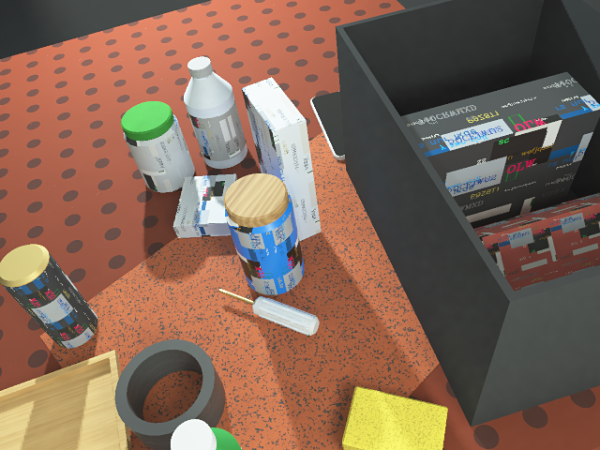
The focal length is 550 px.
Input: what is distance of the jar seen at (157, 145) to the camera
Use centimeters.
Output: 71.4cm
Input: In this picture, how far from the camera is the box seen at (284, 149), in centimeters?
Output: 57.9cm
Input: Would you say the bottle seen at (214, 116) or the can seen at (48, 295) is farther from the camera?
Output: the bottle
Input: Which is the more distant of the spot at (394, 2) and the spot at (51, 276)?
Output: the spot at (394, 2)
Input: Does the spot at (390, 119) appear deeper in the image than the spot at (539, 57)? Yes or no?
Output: no
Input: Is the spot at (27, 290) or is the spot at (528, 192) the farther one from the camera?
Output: the spot at (528, 192)
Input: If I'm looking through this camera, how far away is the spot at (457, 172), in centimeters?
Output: 56.0cm
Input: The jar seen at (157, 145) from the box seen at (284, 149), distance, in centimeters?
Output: 21.8cm
